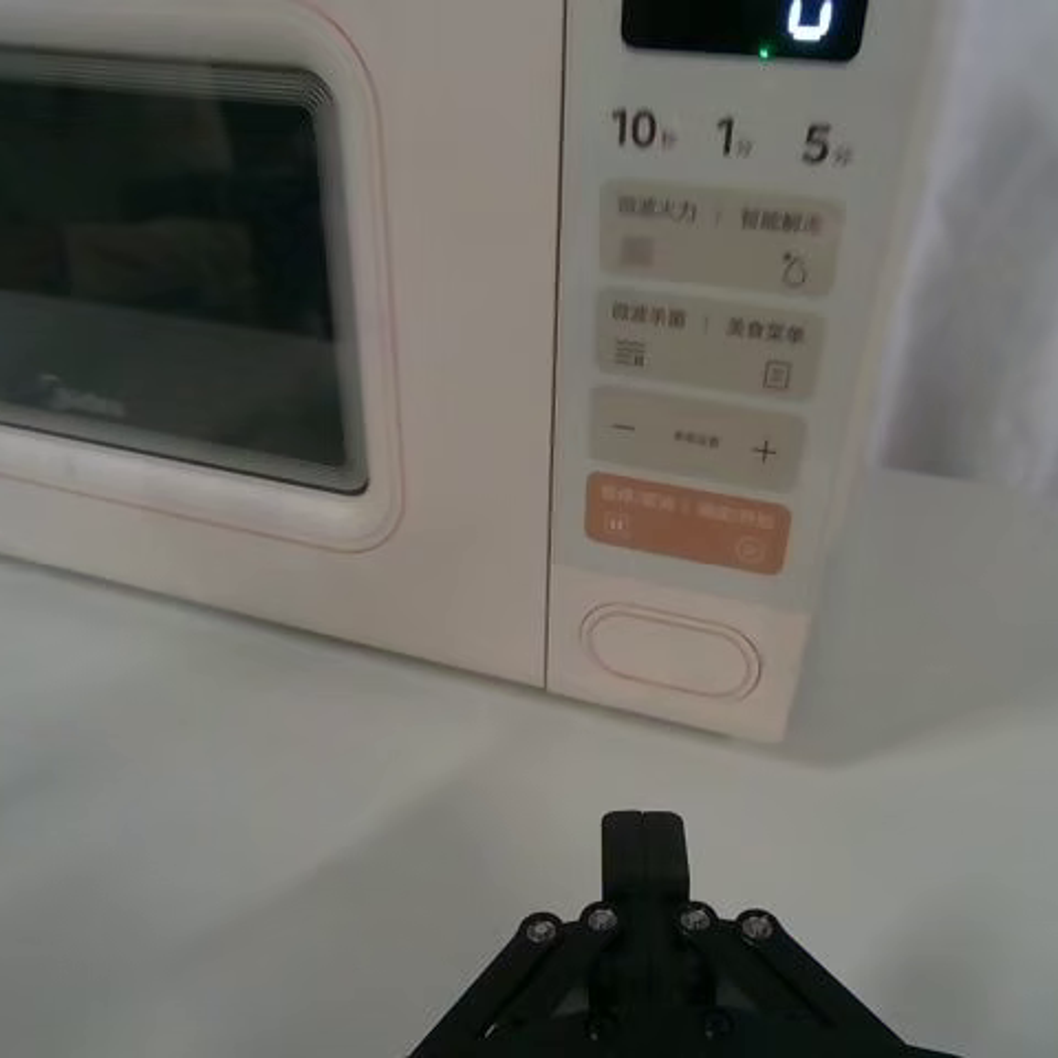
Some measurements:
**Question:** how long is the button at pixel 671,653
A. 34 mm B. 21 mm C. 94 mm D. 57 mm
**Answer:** D.

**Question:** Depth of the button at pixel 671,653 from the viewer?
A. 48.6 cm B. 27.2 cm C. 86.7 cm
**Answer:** B.

